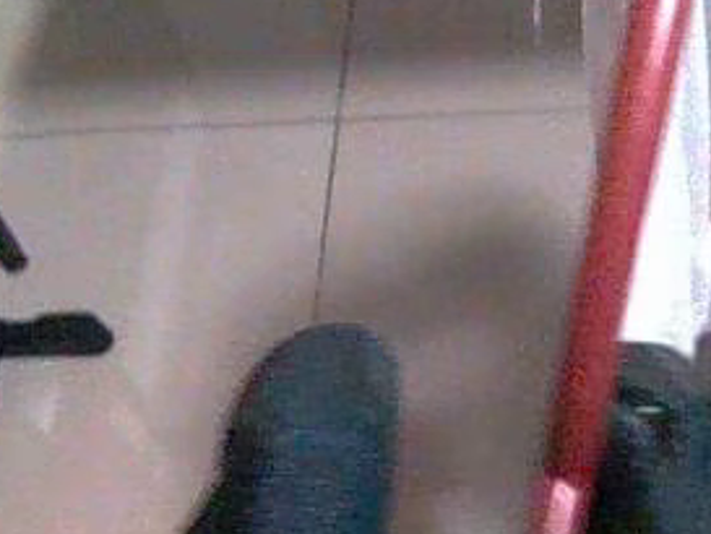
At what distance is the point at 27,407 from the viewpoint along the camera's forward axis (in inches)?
41.60

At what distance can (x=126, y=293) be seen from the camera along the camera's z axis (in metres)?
1.128

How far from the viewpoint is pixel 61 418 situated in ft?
3.436

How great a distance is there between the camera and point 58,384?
1.071 metres

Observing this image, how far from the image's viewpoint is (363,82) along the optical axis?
1.252m

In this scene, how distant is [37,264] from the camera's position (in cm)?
116.5

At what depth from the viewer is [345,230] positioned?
3.747 ft
